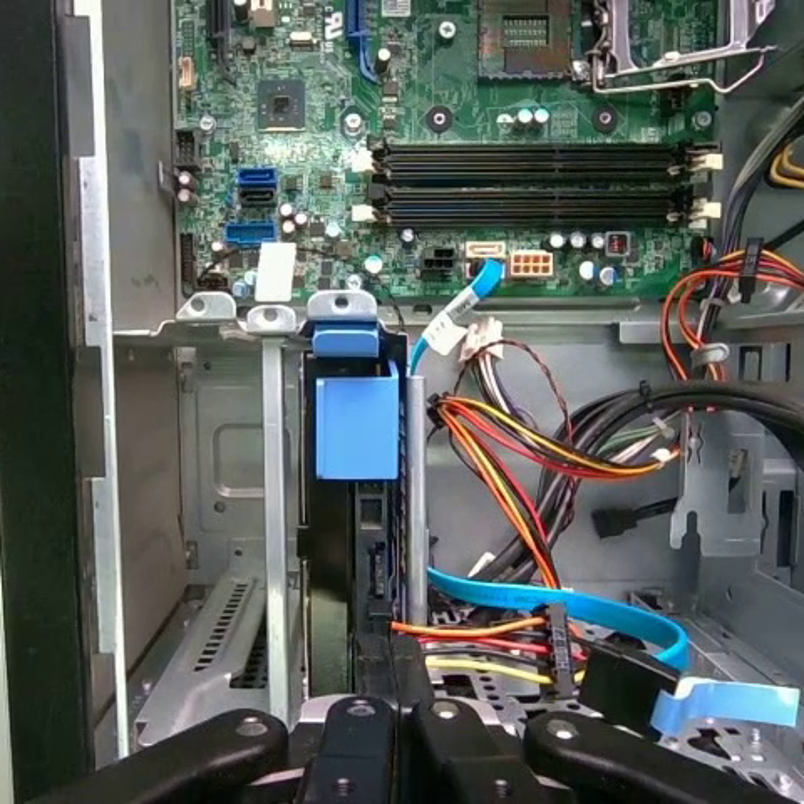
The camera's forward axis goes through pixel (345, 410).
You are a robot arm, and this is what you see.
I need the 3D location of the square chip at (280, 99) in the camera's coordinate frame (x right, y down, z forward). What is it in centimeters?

(-2.9, -13.9, 29.5)

